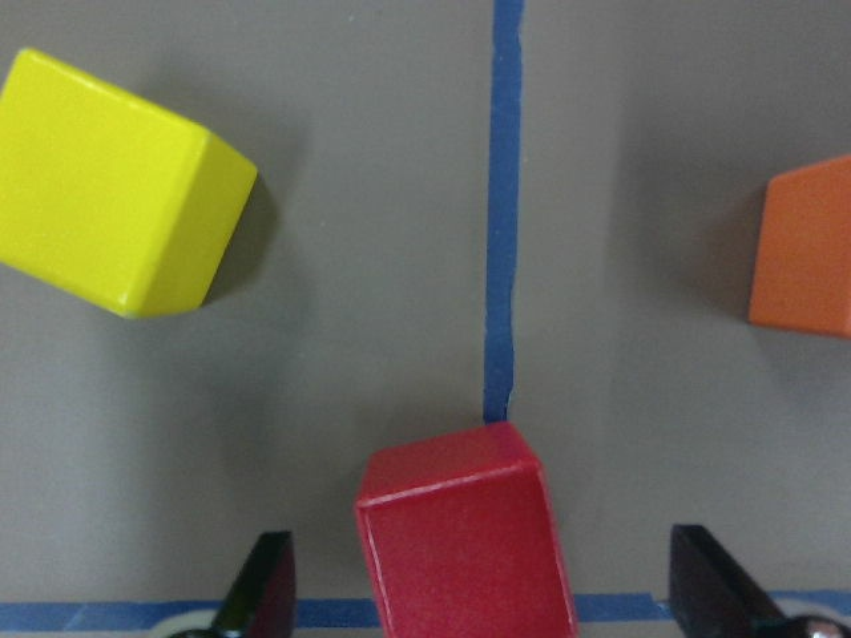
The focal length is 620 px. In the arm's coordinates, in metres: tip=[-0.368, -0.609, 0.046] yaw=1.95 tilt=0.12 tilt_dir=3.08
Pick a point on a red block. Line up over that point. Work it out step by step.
Red block: pixel (456, 525)
Going straight down, the gripper lands at: (476, 542)
Error right in the image ≈ -0.006 m
Error up in the image ≈ 0.007 m
Image right, in the arm's axes = (cos(yaw), sin(yaw)) = (cos(1.95), sin(1.95)) = (-0.370, 0.929)
Image up, in the arm's axes = (-sin(yaw), cos(yaw)) = (-0.929, -0.370)
Move = error right × image right + error up × image up = -0.006 × (-0.370, 0.929) + 0.007 × (-0.929, -0.370) = (-0.004, -0.008) m
Goal = tip + move = (-0.368, -0.609) + (-0.004, -0.008) = (-0.372, -0.617) m
Length of the move = √((-0.004)² + (-0.008)²) = 0.009 m
Lined up before moving (within 0.02 m)? 0.009 < 0.02, so yes
